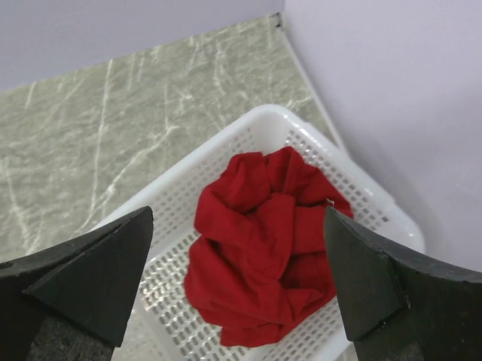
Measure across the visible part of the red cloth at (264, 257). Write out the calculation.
True size ≈ 24.8 cm
Endpoints: (246, 345), (288, 147)
Size in pixels = √((288 − 246)² + (345 − 147)²) = 202 px
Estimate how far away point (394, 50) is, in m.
0.330
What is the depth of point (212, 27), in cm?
58.8
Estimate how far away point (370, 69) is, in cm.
38.5
